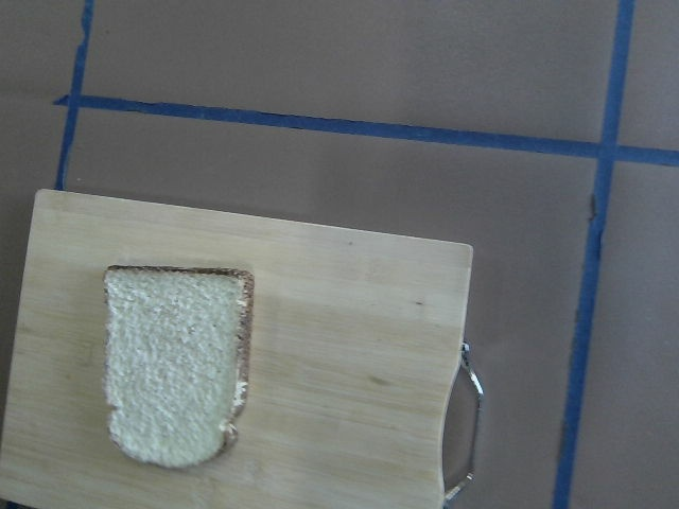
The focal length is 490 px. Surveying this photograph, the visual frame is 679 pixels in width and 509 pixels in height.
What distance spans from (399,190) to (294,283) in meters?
0.100

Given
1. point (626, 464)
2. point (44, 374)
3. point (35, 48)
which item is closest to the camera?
point (626, 464)

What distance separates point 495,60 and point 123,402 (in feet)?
1.190

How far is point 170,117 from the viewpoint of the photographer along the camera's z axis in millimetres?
387

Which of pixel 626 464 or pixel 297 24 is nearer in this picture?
pixel 626 464

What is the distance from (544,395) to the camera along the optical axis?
0.327m

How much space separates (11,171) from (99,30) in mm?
138

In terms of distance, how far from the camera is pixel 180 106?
0.386 metres

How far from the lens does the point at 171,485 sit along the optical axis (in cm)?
35.9

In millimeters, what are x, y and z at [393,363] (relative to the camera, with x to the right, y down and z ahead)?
(35, 75, 334)

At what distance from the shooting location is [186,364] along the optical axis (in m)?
0.357

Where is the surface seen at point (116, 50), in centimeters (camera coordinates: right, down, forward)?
(-18.3, -16.5, 39.9)

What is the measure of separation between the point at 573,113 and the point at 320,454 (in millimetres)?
291

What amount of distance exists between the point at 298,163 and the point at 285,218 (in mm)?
42

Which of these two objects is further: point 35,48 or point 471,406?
point 35,48

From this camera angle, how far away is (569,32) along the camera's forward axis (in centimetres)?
33.7

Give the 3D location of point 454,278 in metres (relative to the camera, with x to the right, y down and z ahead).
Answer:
(0.077, 0.017, 0.330)

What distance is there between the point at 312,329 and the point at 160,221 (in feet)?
0.467

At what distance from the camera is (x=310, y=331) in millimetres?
345

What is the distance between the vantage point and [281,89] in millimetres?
372

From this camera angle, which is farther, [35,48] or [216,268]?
[35,48]

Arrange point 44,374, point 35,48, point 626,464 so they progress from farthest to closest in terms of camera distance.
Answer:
point 35,48 > point 44,374 > point 626,464

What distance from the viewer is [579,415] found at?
32.3 cm
